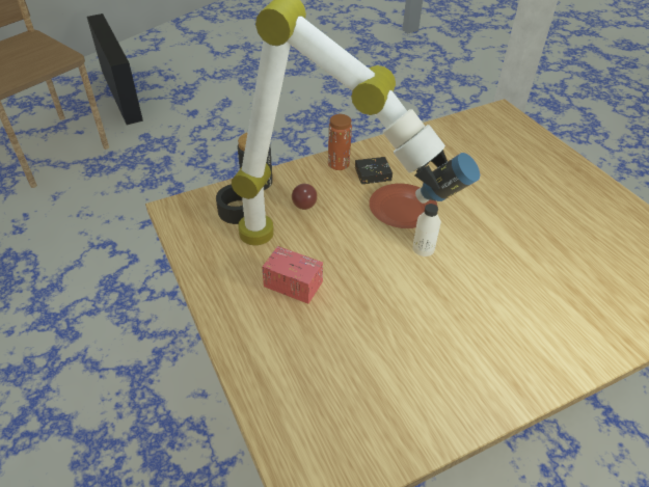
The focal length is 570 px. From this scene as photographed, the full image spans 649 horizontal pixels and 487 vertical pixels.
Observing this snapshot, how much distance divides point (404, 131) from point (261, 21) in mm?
318

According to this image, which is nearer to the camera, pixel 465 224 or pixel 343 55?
pixel 343 55

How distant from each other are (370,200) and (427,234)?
21.8cm

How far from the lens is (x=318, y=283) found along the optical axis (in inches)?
50.27

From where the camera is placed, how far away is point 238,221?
143.0cm

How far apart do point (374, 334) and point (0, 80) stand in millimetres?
1928

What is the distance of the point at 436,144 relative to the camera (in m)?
1.06

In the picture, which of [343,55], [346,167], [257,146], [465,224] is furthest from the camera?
[346,167]

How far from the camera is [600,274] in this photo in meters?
1.34

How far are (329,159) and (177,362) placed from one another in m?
0.85

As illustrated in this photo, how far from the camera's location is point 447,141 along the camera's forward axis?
1.70 meters

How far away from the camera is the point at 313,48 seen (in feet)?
3.30

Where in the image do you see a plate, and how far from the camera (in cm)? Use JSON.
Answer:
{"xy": [398, 205], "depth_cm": 149.1}

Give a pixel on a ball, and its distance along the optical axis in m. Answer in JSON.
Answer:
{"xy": [304, 196], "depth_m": 1.431}

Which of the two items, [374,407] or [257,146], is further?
[257,146]

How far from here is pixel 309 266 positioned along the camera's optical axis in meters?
1.25

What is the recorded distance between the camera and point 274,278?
125.3 cm

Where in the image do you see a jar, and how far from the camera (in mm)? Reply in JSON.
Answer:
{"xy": [340, 141], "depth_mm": 1520}

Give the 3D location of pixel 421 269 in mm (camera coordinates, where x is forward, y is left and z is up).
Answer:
(1339, -223, -60)

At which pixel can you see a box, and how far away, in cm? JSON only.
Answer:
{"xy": [373, 170], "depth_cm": 155.1}

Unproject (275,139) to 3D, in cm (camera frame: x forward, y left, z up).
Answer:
(277.5, 23.6, 50.2)
